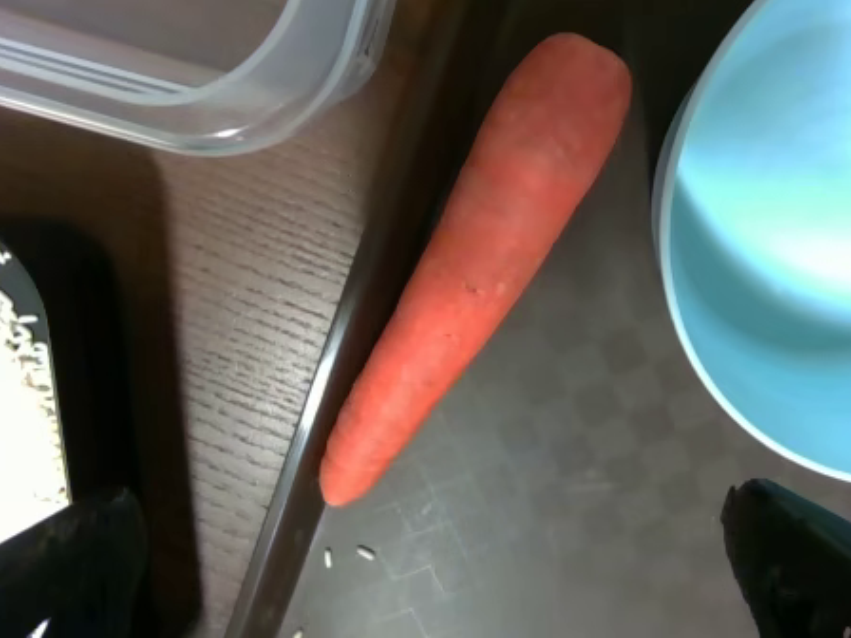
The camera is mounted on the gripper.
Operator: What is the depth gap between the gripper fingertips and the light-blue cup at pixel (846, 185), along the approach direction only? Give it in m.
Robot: 0.089 m
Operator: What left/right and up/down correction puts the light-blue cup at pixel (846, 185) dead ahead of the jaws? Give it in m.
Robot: Right by 0.110 m; up by 0.028 m
